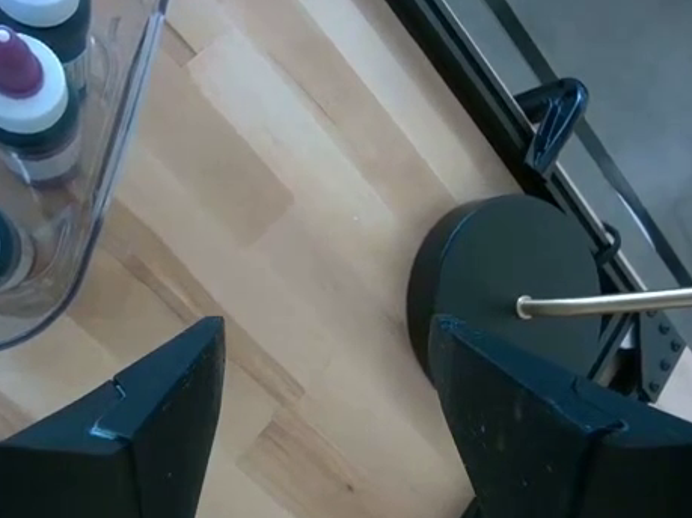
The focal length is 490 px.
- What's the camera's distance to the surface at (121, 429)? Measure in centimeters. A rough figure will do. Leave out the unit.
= 6
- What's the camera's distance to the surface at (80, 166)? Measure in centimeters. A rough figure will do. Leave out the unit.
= 23
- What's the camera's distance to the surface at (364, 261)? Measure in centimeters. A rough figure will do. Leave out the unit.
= 31
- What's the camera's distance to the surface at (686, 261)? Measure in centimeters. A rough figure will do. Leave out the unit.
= 207
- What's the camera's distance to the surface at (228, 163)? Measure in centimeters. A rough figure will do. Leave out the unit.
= 27
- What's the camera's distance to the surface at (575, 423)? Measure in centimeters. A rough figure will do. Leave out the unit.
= 6
